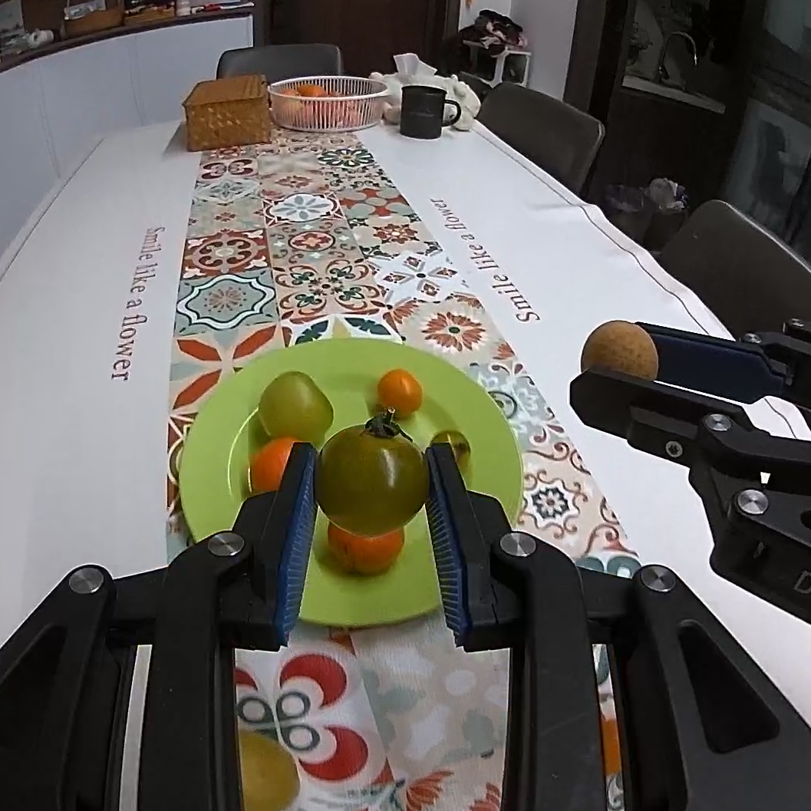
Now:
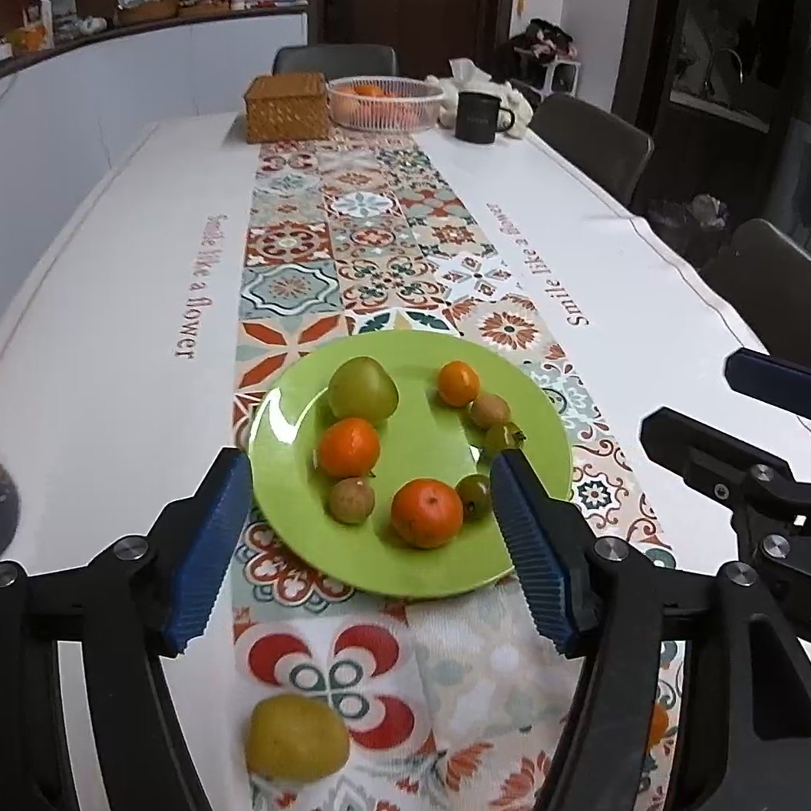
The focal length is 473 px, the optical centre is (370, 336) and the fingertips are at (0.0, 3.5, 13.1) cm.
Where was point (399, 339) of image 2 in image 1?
[335, 348]
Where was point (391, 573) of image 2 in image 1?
[334, 600]
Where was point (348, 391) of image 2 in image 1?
[279, 409]
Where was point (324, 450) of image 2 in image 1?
[256, 472]
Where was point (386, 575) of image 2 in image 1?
[328, 602]
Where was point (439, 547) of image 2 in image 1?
[383, 571]
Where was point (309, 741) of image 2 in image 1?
[253, 778]
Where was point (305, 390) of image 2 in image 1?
[238, 410]
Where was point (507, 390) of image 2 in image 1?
[451, 396]
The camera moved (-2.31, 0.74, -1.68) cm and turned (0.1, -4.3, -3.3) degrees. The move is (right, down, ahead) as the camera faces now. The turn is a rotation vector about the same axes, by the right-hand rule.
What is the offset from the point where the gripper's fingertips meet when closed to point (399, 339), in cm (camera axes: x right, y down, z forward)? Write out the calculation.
In image 1: (335, 348)
Lens distortion: small
Corrected for the turn = (335, 348) rotated by (-0.1, 4.3, 3.3) degrees = (370, 348)
Shift in x = 370 - 399 = -29 px
Pixels from centre = 370 - 370 = 0 px
Depth = (focal length * move right - pixels from centre * move ahead) / shift = (473 * (-2.31) - 0 * (-1.68)) / (-29) = (-1092.63 - 0) / (-29) = -1092.63 / (-29) = 37.7 cm
Right of the camera = (x - centre x) * depth / focal length = (399 - 370) * 37.7 / 473 = 2.3 cm
Down from the camera = (y - centre y) * depth / focal length = (339 - 336) * 37.7 / 473 = 0.2 cm
Offset = (right, down, depth) - fingertips = (2.3, 0.2, 37.7) - (0.0, 3.5, 13.1) = (2.3, -3.3, 24.6) cm
Between the fingers? no
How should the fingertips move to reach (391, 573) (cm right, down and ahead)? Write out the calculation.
In image 1: (334, 600)
Lens distortion: too large to triangulate
Estimated depth: about 23.8 cm
Right of the camera: about 1.2 cm
Down from the camera: about 13.1 cm
Offset = (right, down, depth) - fingertips = (1.2, 13.1, 23.8) - (0.0, 3.5, 13.1) = (1.2, 9.6, 10.7) cm
Between the fingers? no
